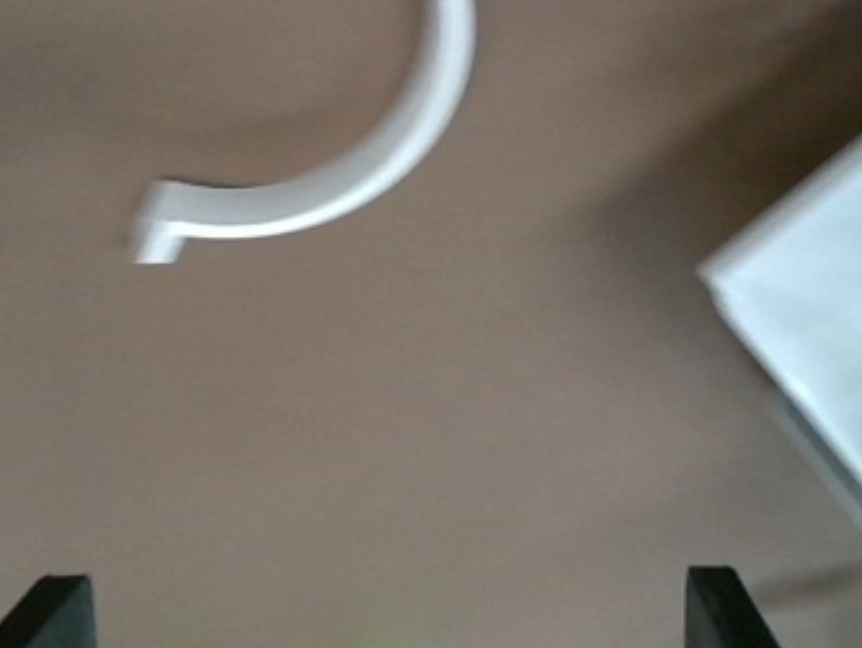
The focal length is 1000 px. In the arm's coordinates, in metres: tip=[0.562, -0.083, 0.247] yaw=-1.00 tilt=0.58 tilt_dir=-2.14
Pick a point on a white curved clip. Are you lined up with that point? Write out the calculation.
White curved clip: at (179, 210)
Going straight down, the gripper lands at: (242, 7)
Error right in the image ≈ -0.036 m
Error up in the image ≈ -0.075 m
Image right, in the arm's axes = (cos(yaw), sin(yaw)) = (cos(-1.00), sin(-1.00)) = (0.540, -0.841)
Image up, in the arm's axes = (-sin(yaw), cos(yaw)) = (0.841, 0.540)
Move = error right · image right + error up · image up = -0.036 · (0.540, -0.841) + (-0.075) · (0.841, 0.540) = (-0.083, -0.010) m
Goal = tip + move = (0.562, -0.083) + (-0.083, -0.010) = (0.479, -0.093) m
Distance to move = √((-0.083)² + (-0.010)²) = 0.084 m
Lined up (within 0.02 m)? 0.084 ≥ 0.02, so no
